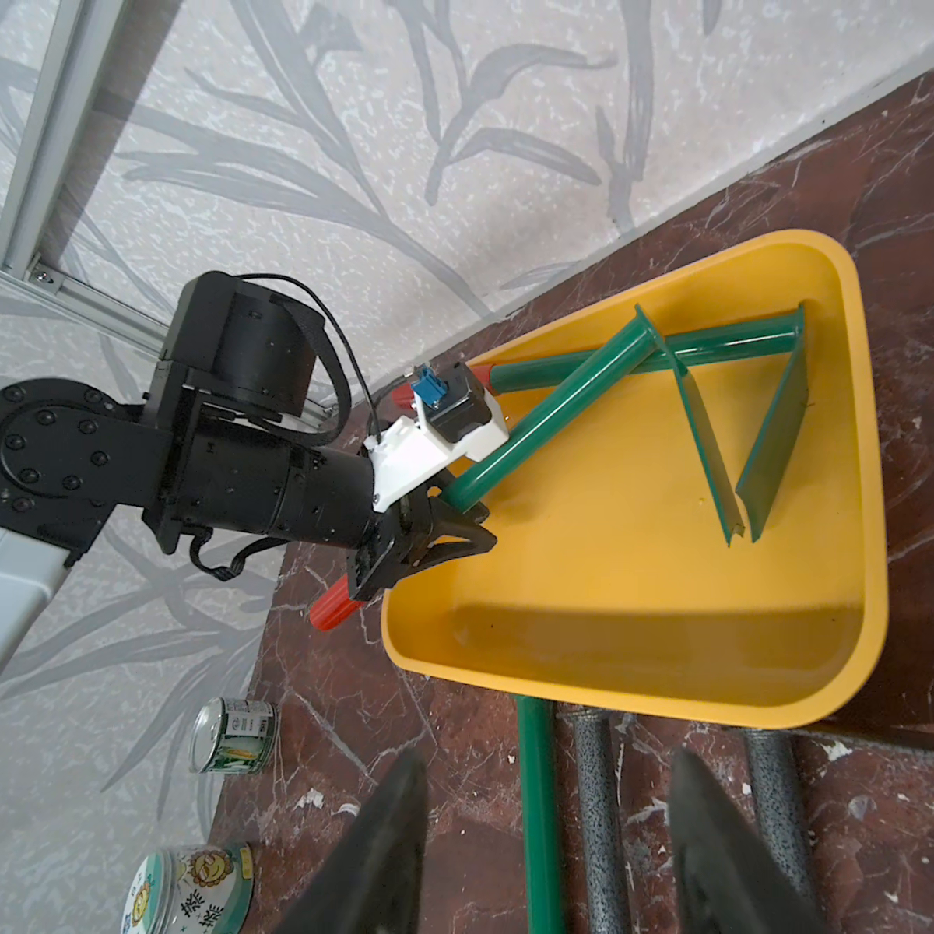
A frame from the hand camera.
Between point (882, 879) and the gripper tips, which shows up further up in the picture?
the gripper tips

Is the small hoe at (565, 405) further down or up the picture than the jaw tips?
up

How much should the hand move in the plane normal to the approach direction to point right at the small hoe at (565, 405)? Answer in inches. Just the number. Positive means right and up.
[0.4, -1.1]

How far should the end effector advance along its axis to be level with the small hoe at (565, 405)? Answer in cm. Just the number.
25.4

